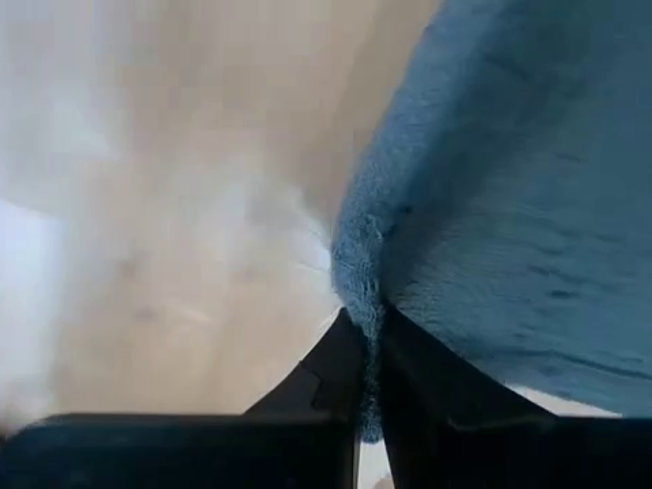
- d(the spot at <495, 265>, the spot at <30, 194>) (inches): 4.5
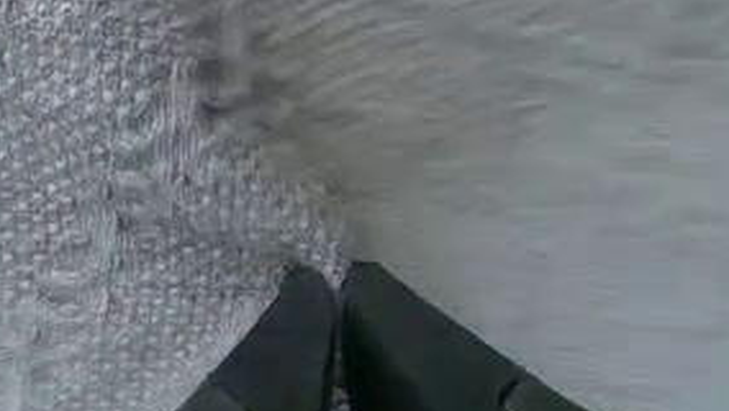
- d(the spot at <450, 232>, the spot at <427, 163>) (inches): 0.4
